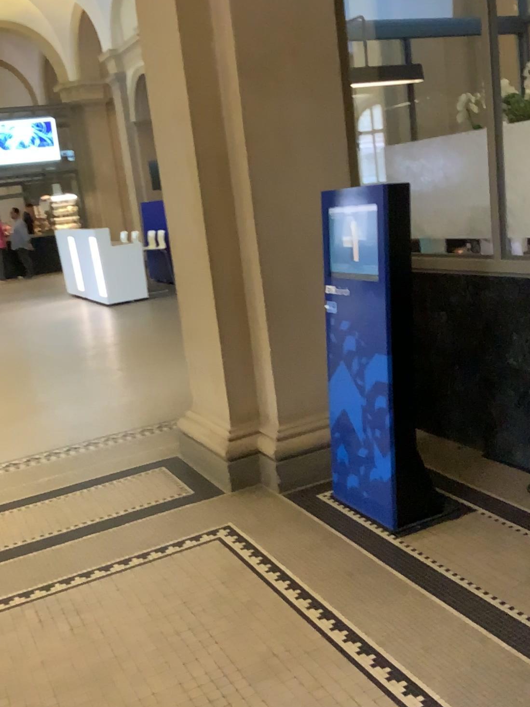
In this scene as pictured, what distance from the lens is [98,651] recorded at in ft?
8.48

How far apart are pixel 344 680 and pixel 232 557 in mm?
933

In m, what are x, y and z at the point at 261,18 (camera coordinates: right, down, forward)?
(-0.02, -1.52, 3.49)

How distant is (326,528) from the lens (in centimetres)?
332

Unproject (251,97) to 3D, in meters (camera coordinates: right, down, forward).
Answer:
(-0.06, -1.16, 3.52)

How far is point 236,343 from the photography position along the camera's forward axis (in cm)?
383

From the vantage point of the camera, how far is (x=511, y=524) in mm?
3146

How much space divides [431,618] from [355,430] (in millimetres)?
918

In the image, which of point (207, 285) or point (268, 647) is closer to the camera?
point (268, 647)

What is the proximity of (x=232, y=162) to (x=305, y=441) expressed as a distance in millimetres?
1406

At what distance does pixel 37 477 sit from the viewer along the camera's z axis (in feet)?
14.2

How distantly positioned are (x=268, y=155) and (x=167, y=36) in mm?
769

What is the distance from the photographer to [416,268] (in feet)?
13.7

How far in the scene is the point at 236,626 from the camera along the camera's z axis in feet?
8.66

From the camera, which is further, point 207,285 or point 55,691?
point 207,285

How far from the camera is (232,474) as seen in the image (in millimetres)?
3883

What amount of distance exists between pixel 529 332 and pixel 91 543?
7.14 ft

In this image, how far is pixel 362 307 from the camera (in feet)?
10.4

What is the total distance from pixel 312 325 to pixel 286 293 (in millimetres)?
212

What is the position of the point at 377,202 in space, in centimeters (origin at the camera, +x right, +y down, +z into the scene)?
(44, -60, 306)
